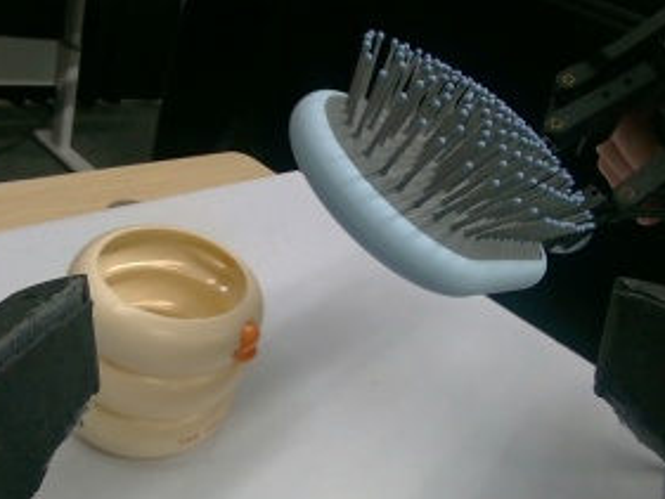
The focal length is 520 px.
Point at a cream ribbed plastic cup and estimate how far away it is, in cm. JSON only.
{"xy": [164, 337], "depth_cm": 23.3}
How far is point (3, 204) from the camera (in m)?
0.453
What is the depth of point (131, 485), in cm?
26.9
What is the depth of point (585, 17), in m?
1.067
